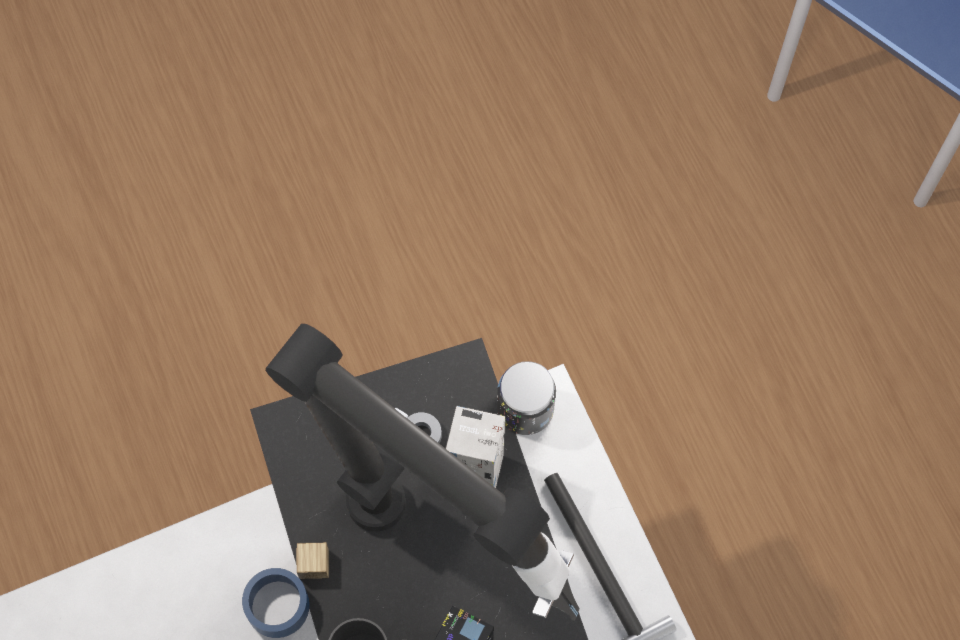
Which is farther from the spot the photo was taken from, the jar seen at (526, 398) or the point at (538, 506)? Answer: The jar seen at (526, 398).
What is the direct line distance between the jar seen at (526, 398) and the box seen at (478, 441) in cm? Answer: 15 cm.
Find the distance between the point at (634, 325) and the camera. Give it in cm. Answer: 358 cm.
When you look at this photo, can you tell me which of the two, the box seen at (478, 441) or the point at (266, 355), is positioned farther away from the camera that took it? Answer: The point at (266, 355).
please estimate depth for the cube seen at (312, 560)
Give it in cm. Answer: 265 cm.
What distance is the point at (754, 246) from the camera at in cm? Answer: 364 cm.
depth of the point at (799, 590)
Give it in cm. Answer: 338 cm.
